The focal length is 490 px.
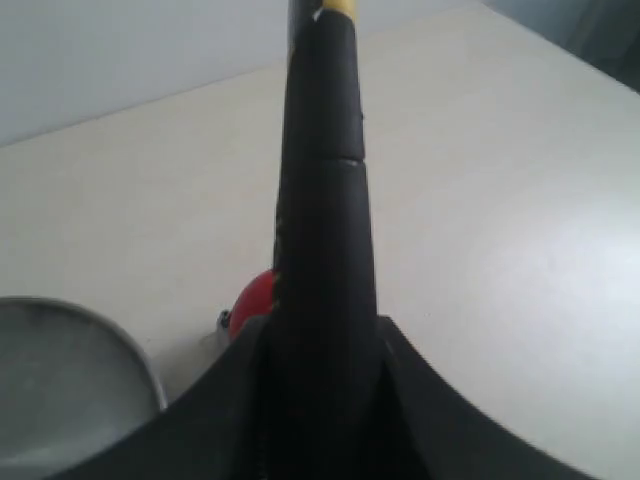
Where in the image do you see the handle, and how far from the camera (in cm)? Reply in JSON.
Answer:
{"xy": [321, 199], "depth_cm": 10.1}

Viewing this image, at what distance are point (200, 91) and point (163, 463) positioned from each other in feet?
1.65

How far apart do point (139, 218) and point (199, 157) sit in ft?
0.29

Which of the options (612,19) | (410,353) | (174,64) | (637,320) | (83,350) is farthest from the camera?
(612,19)

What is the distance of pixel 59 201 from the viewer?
399 mm

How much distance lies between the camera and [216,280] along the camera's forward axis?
0.38m

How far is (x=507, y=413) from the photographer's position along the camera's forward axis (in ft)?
1.13

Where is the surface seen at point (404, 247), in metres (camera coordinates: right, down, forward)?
(0.075, 0.026, 0.428)

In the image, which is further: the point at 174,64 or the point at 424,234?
the point at 174,64

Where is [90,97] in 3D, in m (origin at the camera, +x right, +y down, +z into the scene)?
(-0.207, -0.110, 0.453)

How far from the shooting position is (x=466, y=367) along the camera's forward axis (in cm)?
36.2

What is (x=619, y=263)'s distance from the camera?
0.46 metres

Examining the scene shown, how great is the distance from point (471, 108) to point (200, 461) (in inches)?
23.15

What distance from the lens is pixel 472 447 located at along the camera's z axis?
66 millimetres

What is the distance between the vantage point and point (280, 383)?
0.305 ft

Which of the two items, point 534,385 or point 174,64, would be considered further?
point 174,64

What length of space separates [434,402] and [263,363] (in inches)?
1.29

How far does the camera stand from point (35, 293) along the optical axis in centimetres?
34.3
